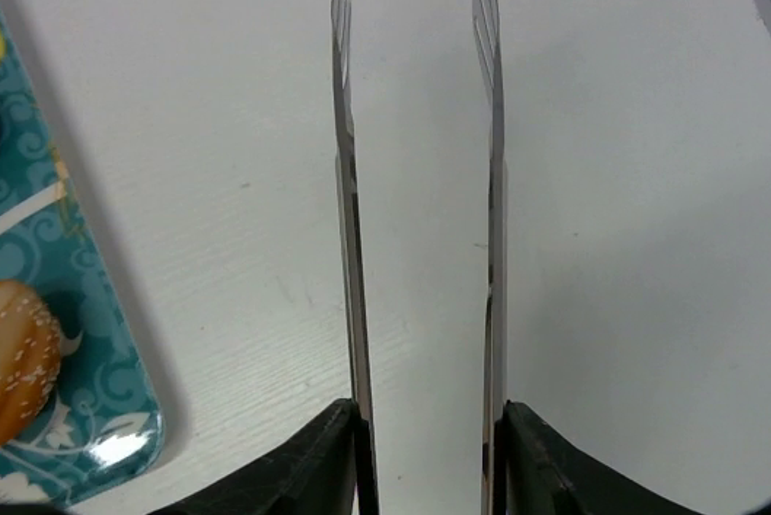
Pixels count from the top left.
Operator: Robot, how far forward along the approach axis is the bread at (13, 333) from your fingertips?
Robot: 7.1cm
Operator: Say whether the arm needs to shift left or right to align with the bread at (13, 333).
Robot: Left
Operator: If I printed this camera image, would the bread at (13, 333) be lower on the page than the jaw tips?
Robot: No
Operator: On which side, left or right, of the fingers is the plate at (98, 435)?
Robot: Left
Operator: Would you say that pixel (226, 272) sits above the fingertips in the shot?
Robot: Yes
